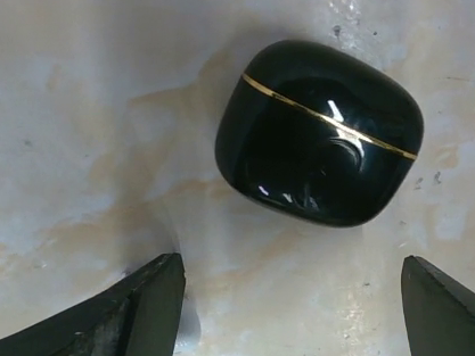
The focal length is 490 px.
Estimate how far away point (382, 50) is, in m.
0.14
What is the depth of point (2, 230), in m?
0.13
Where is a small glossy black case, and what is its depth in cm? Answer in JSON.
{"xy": [321, 125], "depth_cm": 11.9}
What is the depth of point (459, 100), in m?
0.15
